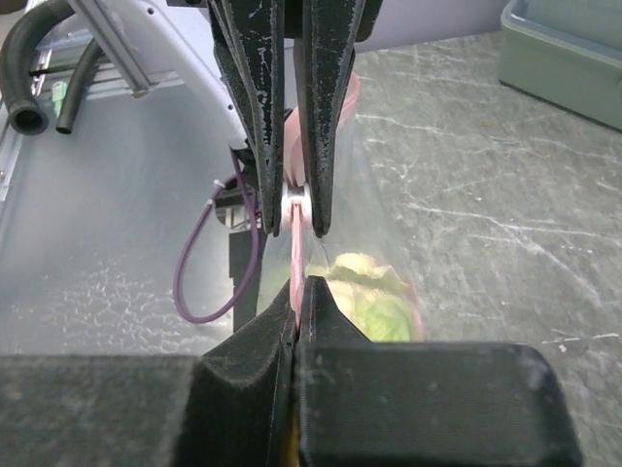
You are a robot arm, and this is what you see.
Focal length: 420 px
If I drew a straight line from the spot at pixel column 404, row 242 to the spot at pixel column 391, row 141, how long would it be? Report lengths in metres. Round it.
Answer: 0.17 meters.
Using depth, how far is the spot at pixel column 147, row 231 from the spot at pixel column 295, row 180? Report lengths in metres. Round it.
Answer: 0.53 meters.
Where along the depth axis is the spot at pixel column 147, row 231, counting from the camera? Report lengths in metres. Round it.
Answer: 0.61 meters.
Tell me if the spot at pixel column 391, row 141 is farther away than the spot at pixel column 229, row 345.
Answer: Yep.
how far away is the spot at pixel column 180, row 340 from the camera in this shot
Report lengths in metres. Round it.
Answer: 0.53 meters.
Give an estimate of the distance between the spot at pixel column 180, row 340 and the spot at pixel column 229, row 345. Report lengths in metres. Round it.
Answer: 0.48 meters.
